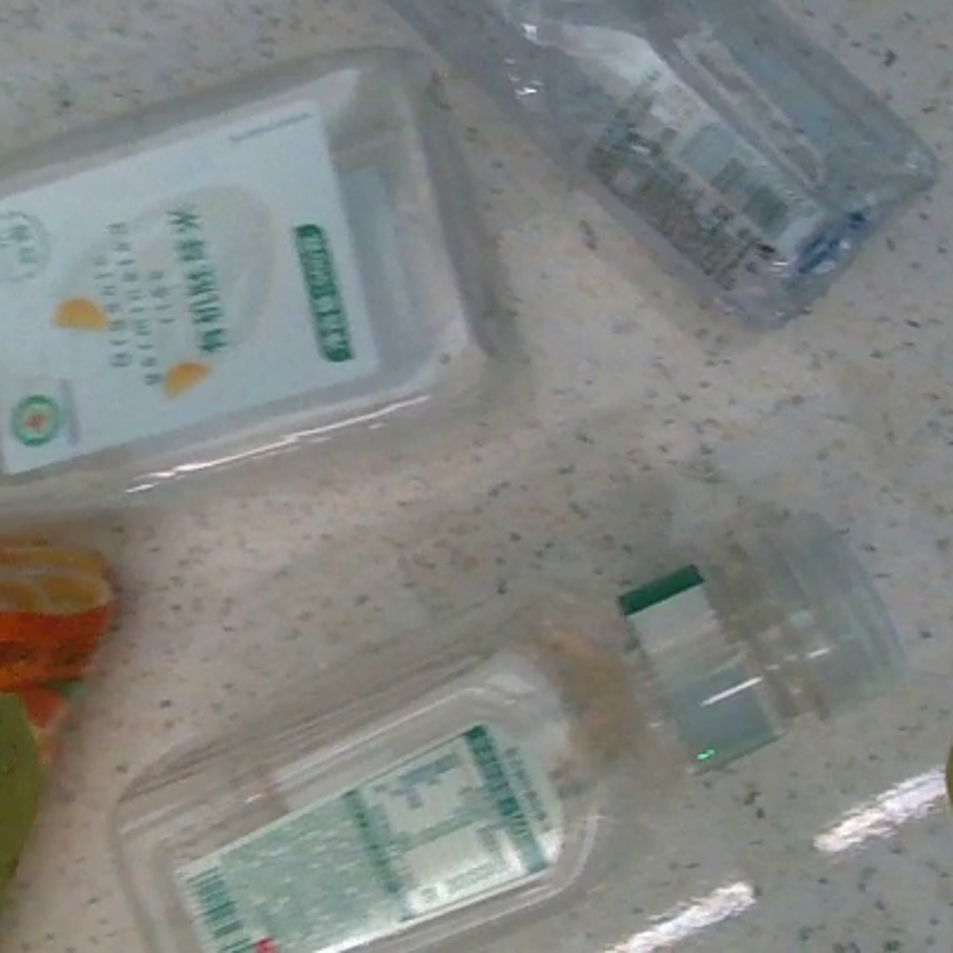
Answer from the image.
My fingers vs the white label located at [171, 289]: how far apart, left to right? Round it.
left by 7 cm
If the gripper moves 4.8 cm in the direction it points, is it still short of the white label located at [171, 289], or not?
yes
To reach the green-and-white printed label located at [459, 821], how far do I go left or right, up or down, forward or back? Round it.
left by 0 cm, down by 8 cm and forward by 5 cm
